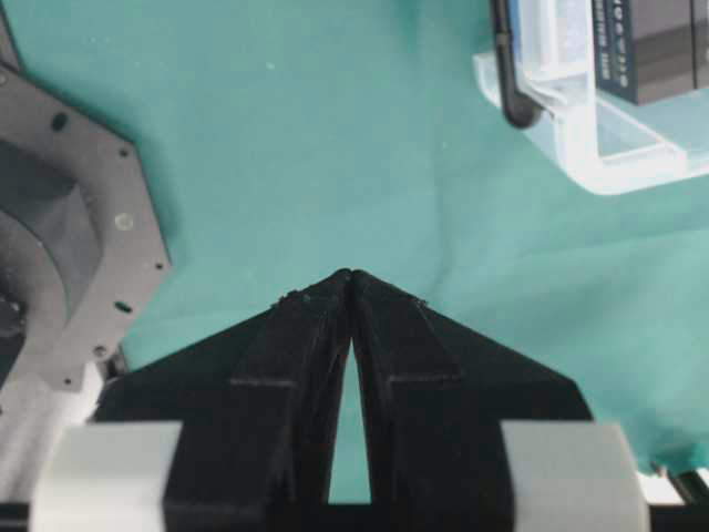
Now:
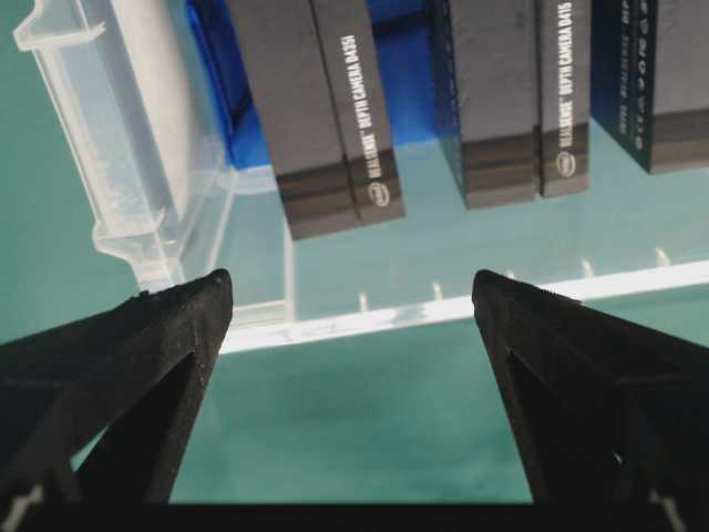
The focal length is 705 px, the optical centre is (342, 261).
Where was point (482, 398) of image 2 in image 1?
[691, 303]
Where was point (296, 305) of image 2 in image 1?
[676, 146]
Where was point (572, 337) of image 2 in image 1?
on the gripper
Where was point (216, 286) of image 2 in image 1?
on the gripper
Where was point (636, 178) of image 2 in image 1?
out of view
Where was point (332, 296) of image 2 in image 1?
[703, 137]
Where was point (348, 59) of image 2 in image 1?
out of view
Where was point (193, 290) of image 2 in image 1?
on the gripper
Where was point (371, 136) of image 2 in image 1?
out of view
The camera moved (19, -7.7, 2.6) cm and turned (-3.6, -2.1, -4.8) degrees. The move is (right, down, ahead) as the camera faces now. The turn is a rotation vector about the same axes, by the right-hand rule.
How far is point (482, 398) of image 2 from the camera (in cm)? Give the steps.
Match in image 1: (691, 303)
Lens distortion: small
Corrected for the turn = (691, 303) rotated by (3.6, 2.1, 4.8) degrees = (720, 290)
Parallax in x = 720 − 482 = 238 px
Pixels from centre = 720 − 342 = 378 px
Depth = (focal length × move right − pixels from centre × move ahead) ÷ parallax = (705 × 19 − 378 × 2.6) ÷ 238 = (13395 − 982.8) ÷ 238 = 12412.2 ÷ 238 = 52.2 cm
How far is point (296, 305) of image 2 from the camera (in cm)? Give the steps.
Match in image 1: (676, 146)
Lens distortion: small
Corrected for the turn = (676, 146) rotated by (3.6, 2.1, 4.8) degrees = (723, 128)
Parallax in x = 723 − 296 = 427 px
Pixels from centre = 723 − 342 = 381 px
Depth = (focal length × move right − pixels from centre × move ahead) ÷ parallax = (705 × 19 − 381 × 2.6) ÷ 427 = (13395 − 990.6) ÷ 427 = 12404.4 ÷ 427 = 29.1 cm
